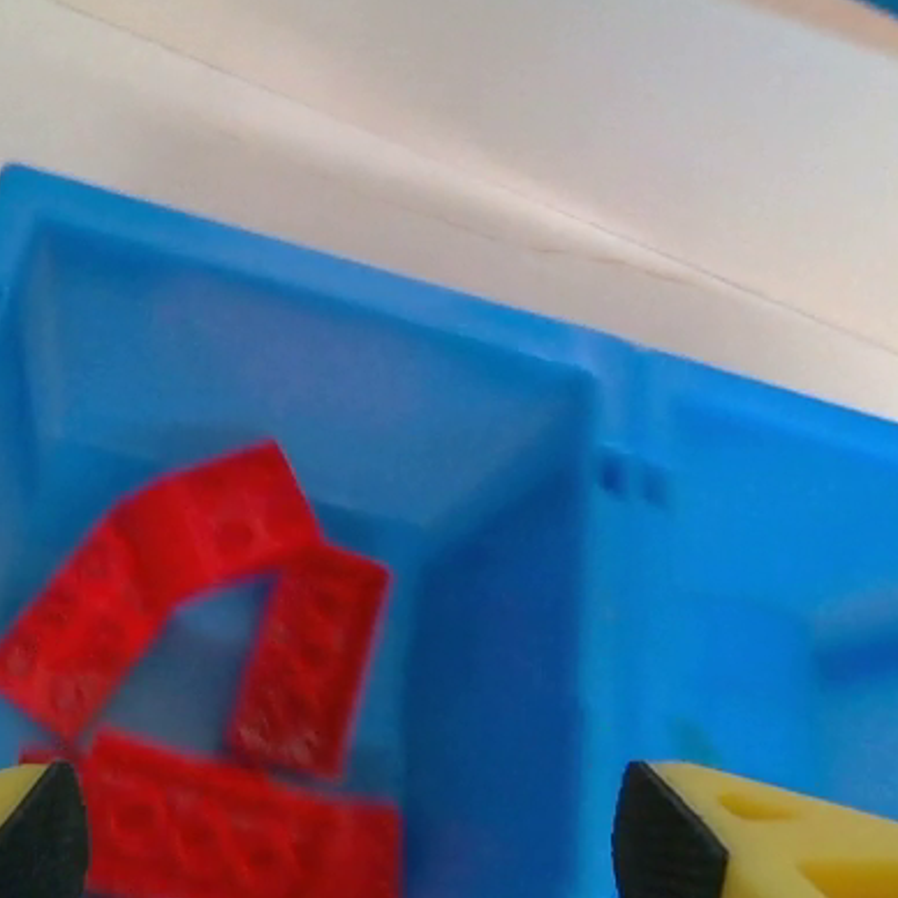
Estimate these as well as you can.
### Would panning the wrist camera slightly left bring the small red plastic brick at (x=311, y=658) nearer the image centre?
Yes

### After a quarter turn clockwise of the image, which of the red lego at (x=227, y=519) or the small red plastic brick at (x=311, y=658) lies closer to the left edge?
The small red plastic brick

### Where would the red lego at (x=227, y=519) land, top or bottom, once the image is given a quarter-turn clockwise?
Top

